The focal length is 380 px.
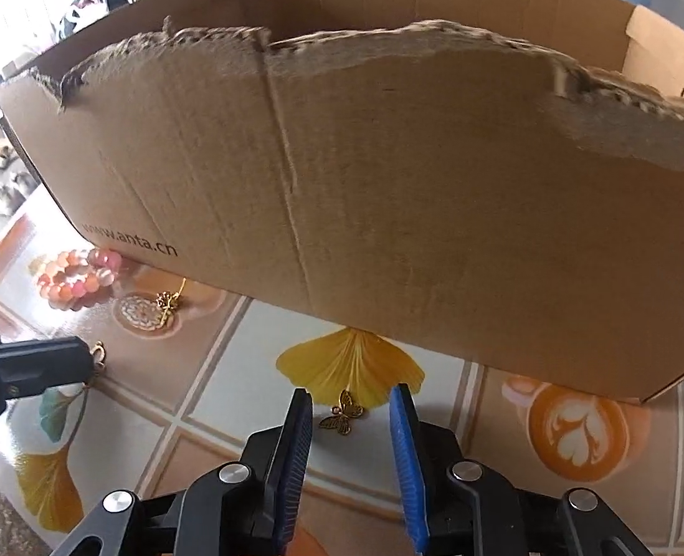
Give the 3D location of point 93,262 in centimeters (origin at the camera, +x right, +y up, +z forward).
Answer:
(-13.2, 1.1, 17.2)

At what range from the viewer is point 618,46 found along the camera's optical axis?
0.167 meters

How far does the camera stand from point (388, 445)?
117 millimetres

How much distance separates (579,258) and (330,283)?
77 millimetres

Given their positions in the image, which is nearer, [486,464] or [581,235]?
[581,235]

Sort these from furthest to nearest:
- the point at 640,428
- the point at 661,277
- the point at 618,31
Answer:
the point at 618,31, the point at 640,428, the point at 661,277

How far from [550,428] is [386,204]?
0.098 metres

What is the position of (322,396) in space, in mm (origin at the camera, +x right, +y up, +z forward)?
(-7, -41, 129)

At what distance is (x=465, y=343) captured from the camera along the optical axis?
12.3 centimetres

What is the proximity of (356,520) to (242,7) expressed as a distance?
0.344m

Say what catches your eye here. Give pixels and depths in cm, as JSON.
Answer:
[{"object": "gold butterfly charm", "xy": [344, 416], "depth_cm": 12.4}]

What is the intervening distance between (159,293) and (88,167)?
0.067 metres

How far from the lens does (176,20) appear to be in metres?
0.198

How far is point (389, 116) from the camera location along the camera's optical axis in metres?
0.068

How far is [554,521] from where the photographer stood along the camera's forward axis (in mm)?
61

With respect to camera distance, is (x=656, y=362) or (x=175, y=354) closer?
(x=656, y=362)

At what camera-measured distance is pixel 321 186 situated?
3.57 inches

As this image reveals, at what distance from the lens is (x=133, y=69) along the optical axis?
0.246ft
